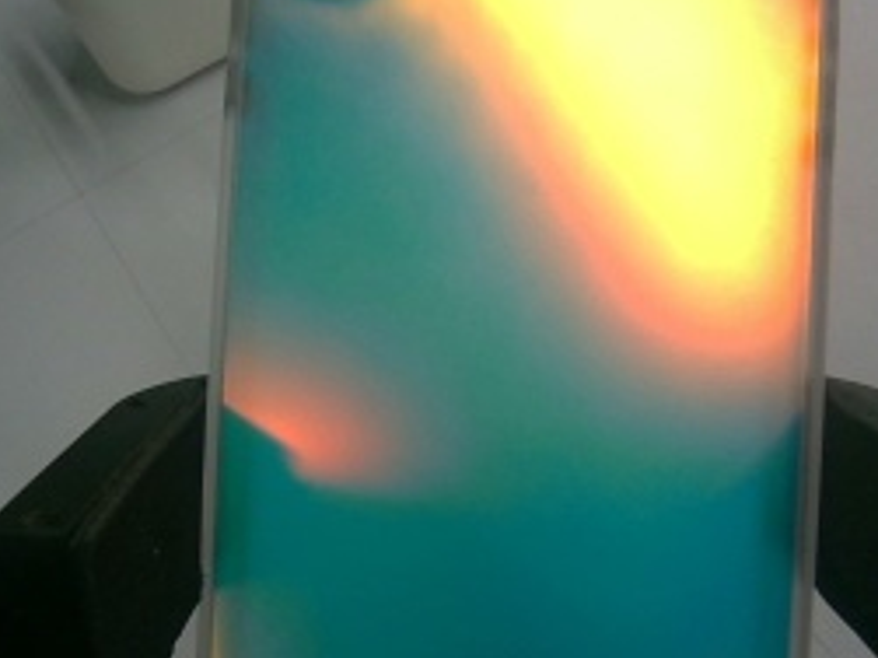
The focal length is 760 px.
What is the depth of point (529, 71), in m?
0.080
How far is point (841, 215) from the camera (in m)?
0.239
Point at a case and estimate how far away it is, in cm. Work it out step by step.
Position in the image: (515, 421)
Opposite edges: (211, 375), (819, 394)
Size in pixels = sqrt((819 - 211)**2 + (394 - 375)**2) = 608 px
True size ~ 6.4 cm
Distance = focal length * true size / size in pixels = 760 * 6.4 / 608 = 8.0 cm
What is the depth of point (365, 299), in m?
0.080
